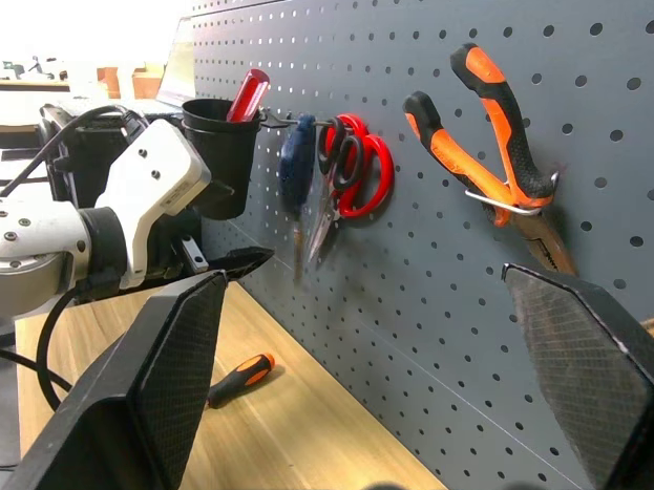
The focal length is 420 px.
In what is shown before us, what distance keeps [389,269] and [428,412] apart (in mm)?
129

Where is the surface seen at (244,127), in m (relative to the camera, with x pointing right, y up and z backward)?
(-0.085, 0.121, -0.423)

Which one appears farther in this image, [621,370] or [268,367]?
[268,367]

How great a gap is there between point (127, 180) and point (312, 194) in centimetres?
20.8

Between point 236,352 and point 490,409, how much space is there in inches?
11.60

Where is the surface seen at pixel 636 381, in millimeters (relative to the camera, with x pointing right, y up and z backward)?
(48, -21, -62)

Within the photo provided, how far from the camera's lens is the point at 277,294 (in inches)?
21.79

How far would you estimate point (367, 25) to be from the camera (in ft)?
1.061

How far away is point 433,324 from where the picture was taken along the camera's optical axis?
328 millimetres

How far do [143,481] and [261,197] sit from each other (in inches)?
19.15

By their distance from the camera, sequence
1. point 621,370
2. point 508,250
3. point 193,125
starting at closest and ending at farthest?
1. point 621,370
2. point 508,250
3. point 193,125

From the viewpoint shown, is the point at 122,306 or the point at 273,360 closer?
the point at 273,360

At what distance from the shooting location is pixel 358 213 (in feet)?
1.189

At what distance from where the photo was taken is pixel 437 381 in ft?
1.104

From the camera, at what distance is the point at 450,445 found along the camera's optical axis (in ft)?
1.100

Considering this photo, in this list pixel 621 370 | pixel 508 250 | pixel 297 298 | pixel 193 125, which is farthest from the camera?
pixel 297 298

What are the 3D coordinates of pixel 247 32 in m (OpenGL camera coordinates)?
(-0.096, 0.258, -0.492)

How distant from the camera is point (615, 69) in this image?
0.196 meters

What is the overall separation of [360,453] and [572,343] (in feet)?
1.109

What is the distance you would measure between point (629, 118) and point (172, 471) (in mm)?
236

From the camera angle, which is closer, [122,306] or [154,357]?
[154,357]

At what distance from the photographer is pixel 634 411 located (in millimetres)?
63

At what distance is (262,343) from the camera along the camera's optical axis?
50.4 centimetres
